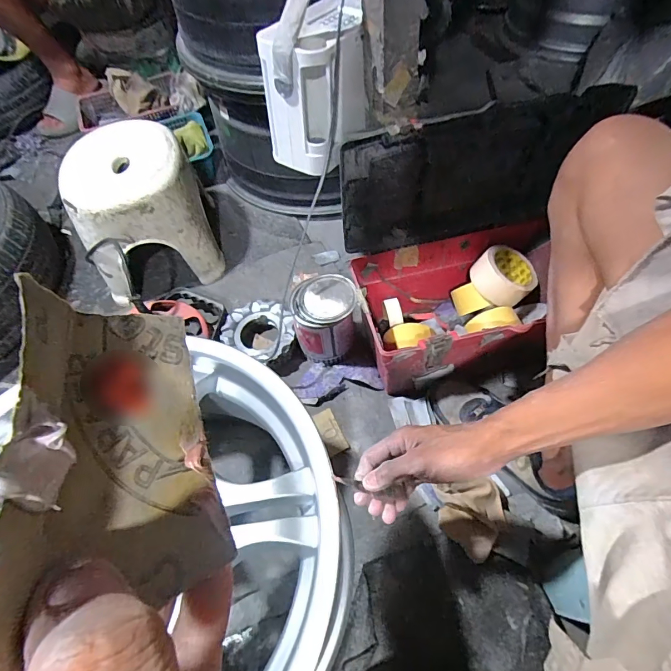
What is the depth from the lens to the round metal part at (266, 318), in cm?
76.1
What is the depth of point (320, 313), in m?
0.670
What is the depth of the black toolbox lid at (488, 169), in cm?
62.7
